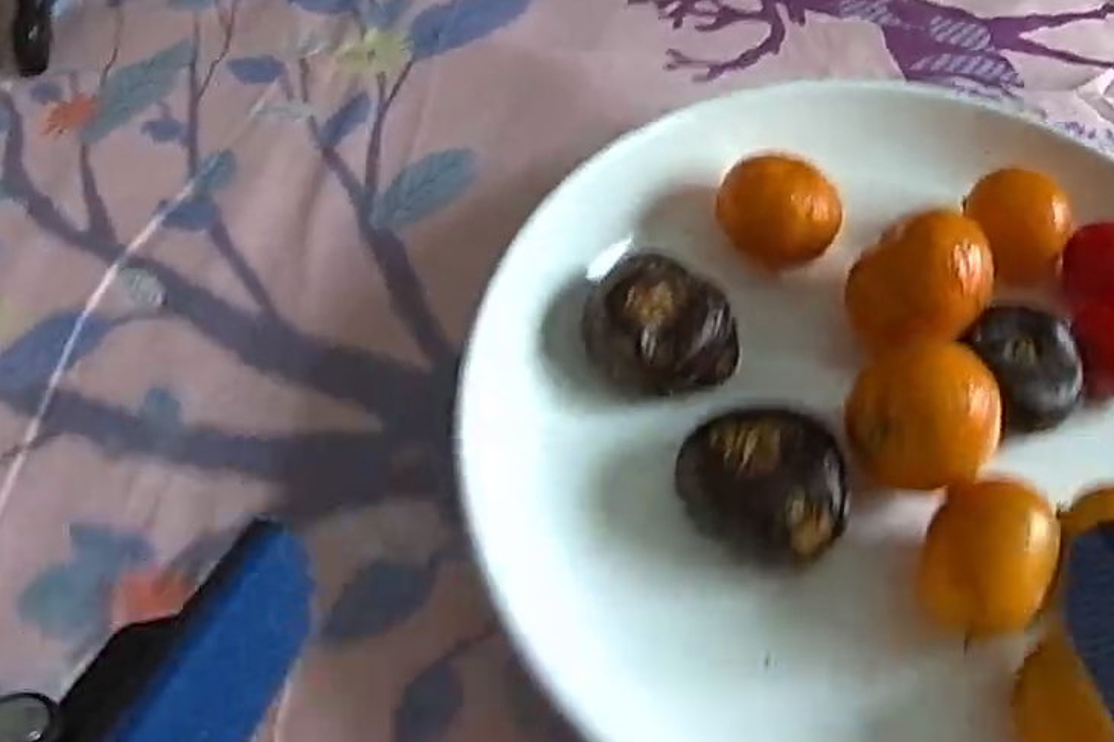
To be horizontally centred in the wrist-camera photo, does the orange at pixel (924,418) need to move right or left? left
Tell me the move, in the camera's own directions (left/right, up/down, forward/back), that brings the white plate at pixel (788,713) to where the orange at pixel (924,418) is. A rough figure will do. 3 centimetres to the right / 7 centimetres up / 2 centimetres forward
Would you say the orange at pixel (924,418) is wider than 6.2 centimetres? Yes or no? no
